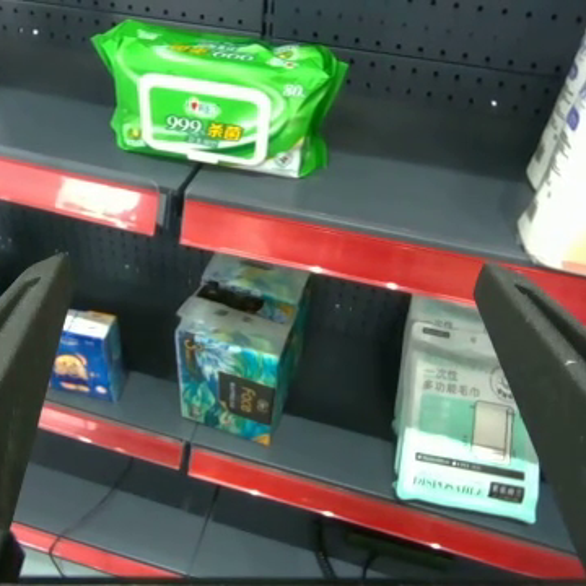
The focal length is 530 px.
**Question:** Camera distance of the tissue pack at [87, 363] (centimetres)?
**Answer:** 69.2 centimetres

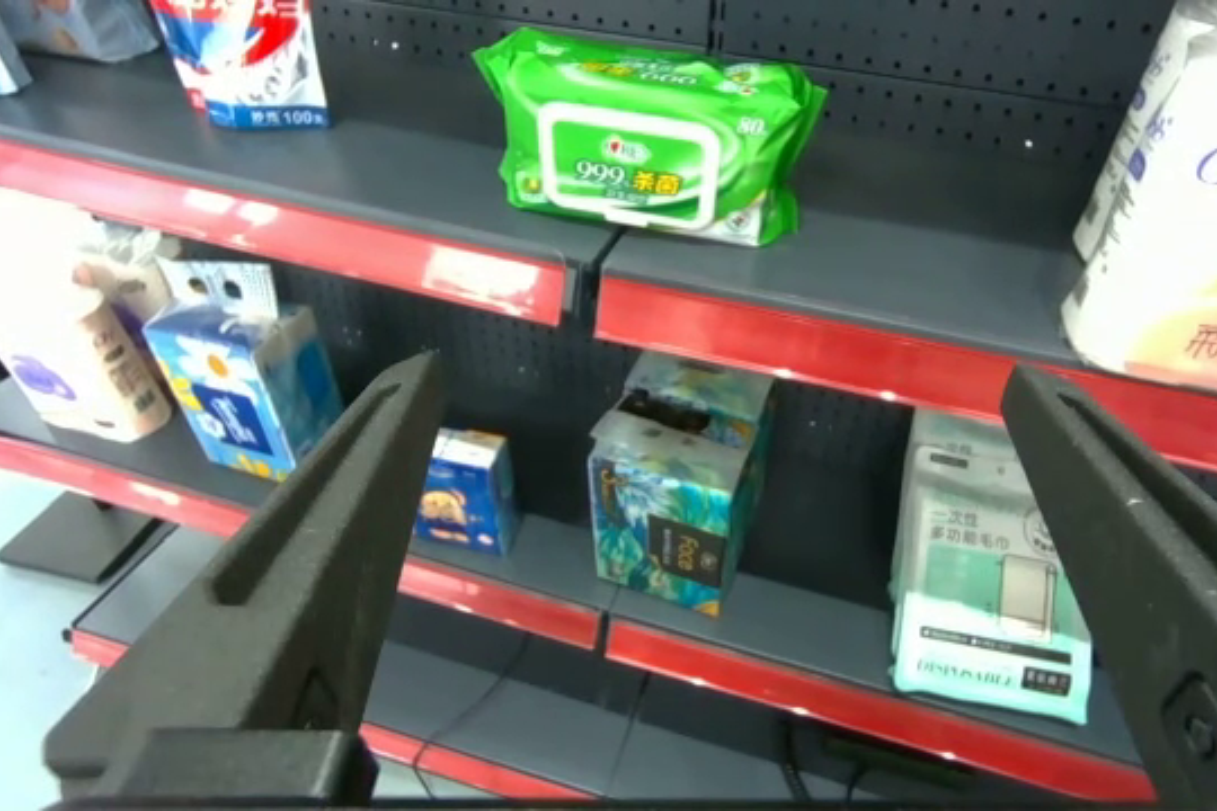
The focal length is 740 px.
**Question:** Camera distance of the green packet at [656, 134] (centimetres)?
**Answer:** 43.9 centimetres

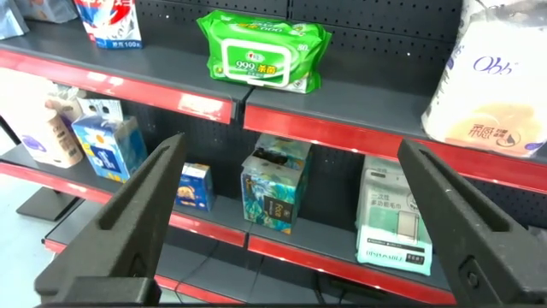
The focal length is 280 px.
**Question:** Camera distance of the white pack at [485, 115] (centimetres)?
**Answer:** 36.9 centimetres

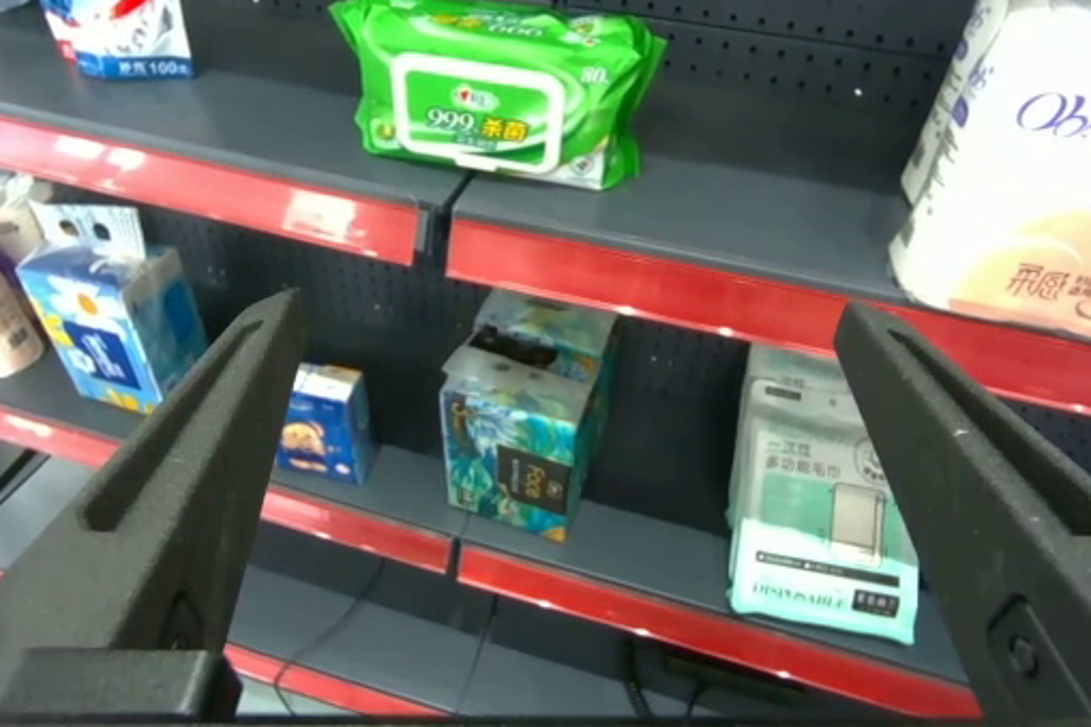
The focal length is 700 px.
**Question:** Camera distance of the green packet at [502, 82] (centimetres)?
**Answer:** 43.9 centimetres

